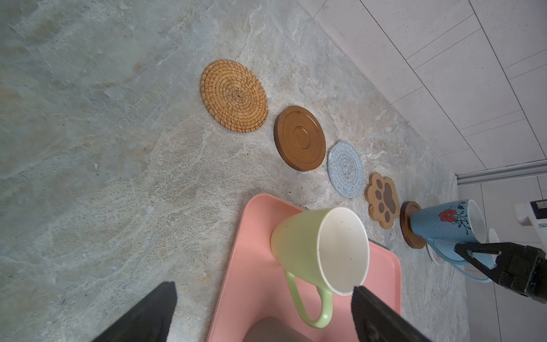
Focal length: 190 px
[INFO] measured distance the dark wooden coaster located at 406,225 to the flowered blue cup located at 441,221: 2.6 in
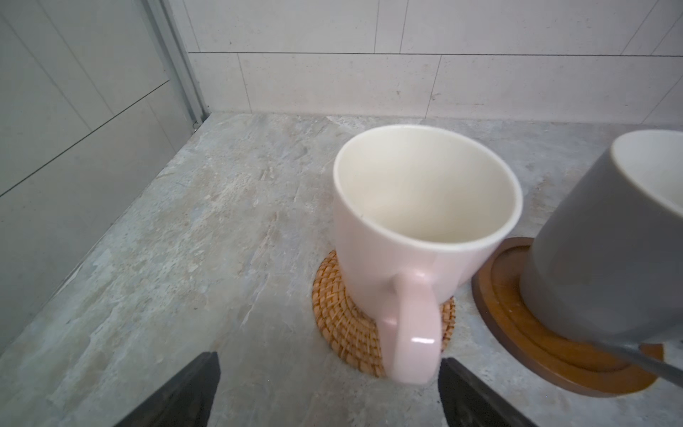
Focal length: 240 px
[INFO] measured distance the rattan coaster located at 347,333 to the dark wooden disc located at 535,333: 5.1 in
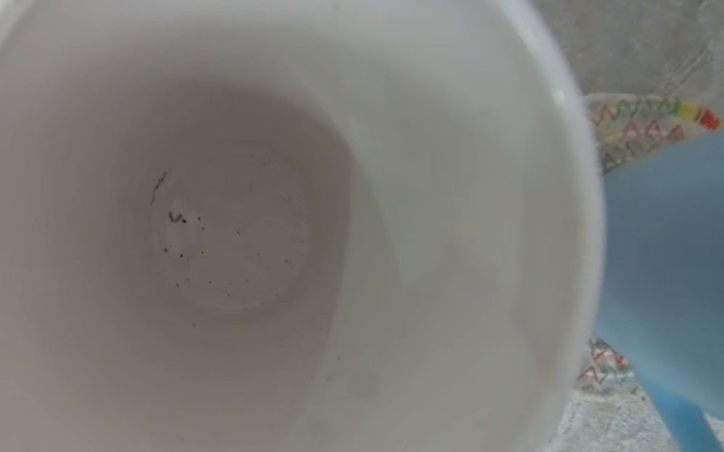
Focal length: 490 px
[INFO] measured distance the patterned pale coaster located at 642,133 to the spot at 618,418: 4.0 in
